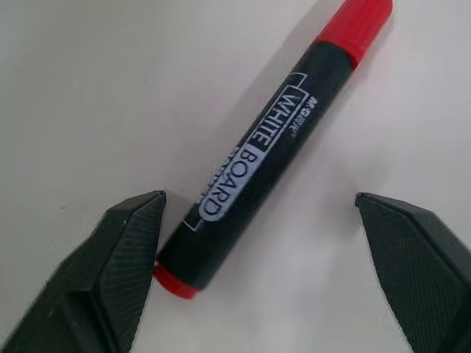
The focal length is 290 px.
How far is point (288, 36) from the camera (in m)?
0.115
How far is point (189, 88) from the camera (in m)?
0.110
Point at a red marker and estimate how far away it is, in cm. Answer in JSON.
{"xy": [202, 242], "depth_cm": 9.1}
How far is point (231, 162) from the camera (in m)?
0.095
